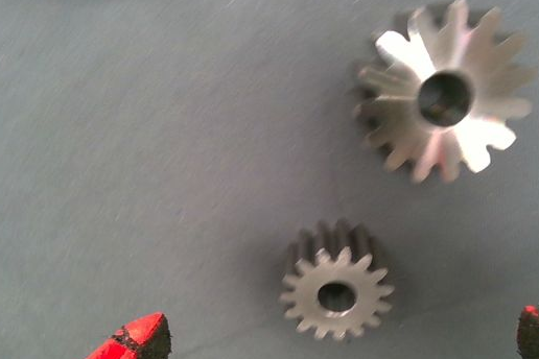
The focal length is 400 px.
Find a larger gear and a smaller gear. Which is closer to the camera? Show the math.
Larger gear: pixel (445, 88), depth: about 12.0 cm
Smaller gear: pixel (336, 281), depth: about 16.2 cm
Comparison: 12.0 < 16.2
Closer to the camera: larger gear
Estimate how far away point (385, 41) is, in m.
0.111
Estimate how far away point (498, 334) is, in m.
0.189
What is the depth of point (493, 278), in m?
0.176
